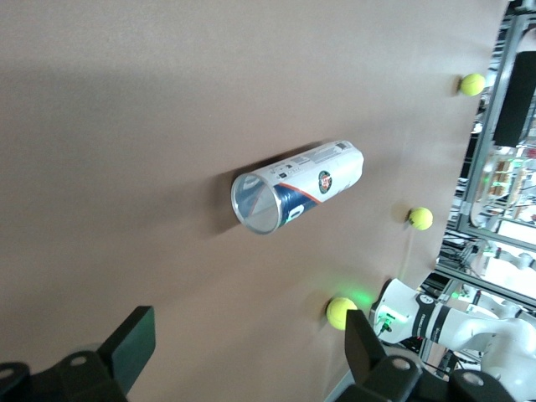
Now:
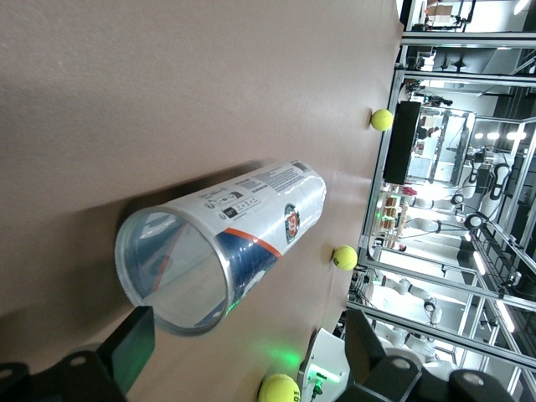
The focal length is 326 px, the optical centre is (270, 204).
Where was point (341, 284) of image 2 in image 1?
[425, 245]
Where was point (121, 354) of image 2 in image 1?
on the gripper
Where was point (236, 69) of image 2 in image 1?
[295, 89]
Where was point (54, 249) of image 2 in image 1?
[207, 191]
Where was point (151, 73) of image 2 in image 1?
[245, 107]
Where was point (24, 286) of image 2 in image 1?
[198, 205]
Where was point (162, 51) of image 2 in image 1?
[250, 94]
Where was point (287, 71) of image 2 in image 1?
[339, 76]
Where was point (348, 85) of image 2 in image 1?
[416, 63]
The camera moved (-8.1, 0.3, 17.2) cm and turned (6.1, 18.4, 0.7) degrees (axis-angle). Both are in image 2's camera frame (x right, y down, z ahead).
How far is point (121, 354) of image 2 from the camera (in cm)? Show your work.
Same point in image 1: it moves with the camera, so can't triangulate
Depth by eye ≈ 12.0 cm
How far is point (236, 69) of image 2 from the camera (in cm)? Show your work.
Same point in image 1: (295, 89)
Lens distortion: small
Corrected for the turn = (295, 89) rotated by (-6.1, -18.4, -0.7) degrees = (188, 125)
Disparity in y = 125 − 69 = 56 px
Pixels from centre = 125 − 204 = -79 px
Depth = (focal length × move down − pixels from centre × move ahead) ÷ disparity = (326 × 0.3 − (-79) × 17.2) ÷ 56 = (97.8 − (-1358.8)) ÷ 56 = 1456.6 ÷ 56 = 26.0 cm
